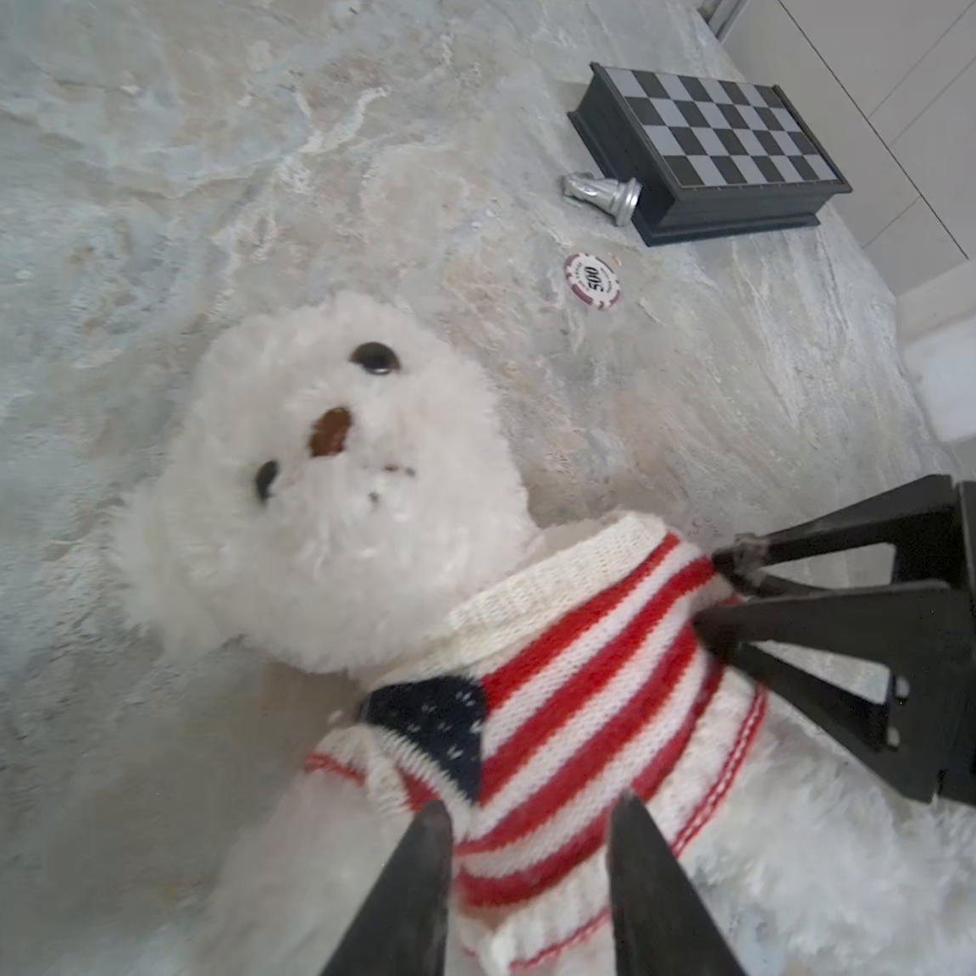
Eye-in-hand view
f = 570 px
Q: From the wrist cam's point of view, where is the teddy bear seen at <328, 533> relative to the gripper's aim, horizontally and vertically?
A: 5.4cm to the left, 1.0cm up
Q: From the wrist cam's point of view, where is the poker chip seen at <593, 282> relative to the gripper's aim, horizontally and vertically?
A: 4.7cm to the right, 4.0cm up
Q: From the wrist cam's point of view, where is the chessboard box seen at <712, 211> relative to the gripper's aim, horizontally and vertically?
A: 14.6cm to the right, 7.8cm up
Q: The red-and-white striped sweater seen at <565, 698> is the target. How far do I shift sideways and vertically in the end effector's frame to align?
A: 1.2cm to the right, 3.7cm down
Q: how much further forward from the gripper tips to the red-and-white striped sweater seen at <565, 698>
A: ~6.4cm
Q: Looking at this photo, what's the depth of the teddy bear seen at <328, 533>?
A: ~15.7cm
